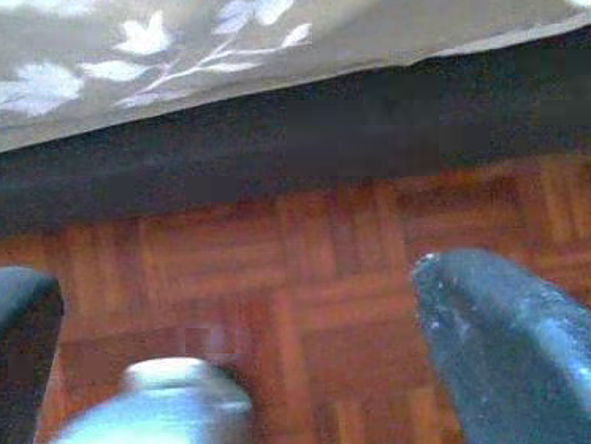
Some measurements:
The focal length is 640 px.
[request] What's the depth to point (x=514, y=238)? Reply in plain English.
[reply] The distance between the lens and point (x=514, y=238) is 70.0cm.
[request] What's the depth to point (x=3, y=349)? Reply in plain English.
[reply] The distance between the lens and point (x=3, y=349) is 7.1cm.
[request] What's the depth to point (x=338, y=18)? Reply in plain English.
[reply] The distance between the lens and point (x=338, y=18) is 32.9cm.
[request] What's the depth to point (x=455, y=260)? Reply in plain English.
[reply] The distance between the lens and point (x=455, y=260) is 9.7cm.
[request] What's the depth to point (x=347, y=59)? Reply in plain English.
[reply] The distance between the lens and point (x=347, y=59) is 38.7cm.
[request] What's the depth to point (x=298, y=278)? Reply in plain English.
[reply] The distance between the lens and point (x=298, y=278) is 67.9cm.
